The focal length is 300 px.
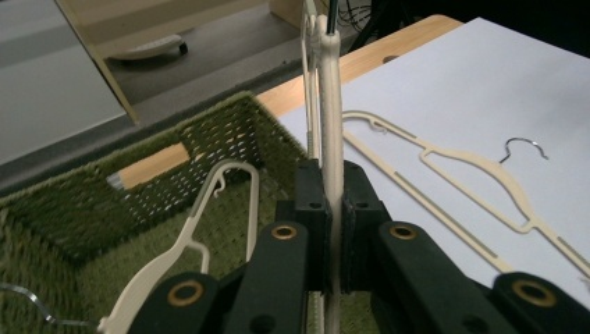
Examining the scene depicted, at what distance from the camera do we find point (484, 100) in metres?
0.496

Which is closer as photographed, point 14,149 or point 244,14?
point 14,149

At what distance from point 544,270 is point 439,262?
35.8cm

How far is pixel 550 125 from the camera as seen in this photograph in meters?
0.452

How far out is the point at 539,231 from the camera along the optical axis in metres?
0.345

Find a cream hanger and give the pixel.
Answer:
(331, 131)

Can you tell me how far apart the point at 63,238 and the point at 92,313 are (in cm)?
8.4

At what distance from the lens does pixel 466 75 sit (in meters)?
0.540

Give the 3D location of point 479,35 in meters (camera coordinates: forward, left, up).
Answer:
(0.627, -0.385, 0.276)

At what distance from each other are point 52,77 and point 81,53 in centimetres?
13.7

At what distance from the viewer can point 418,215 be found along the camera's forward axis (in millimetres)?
365

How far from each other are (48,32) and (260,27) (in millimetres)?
1220

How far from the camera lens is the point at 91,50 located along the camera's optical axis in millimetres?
1160

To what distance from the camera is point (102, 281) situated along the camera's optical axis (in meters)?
0.328

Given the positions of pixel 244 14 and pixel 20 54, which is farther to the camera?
pixel 244 14

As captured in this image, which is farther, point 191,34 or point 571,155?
point 191,34

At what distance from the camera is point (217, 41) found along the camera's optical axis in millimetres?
1890

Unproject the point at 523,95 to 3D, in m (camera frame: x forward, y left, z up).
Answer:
(0.499, -0.381, 0.120)
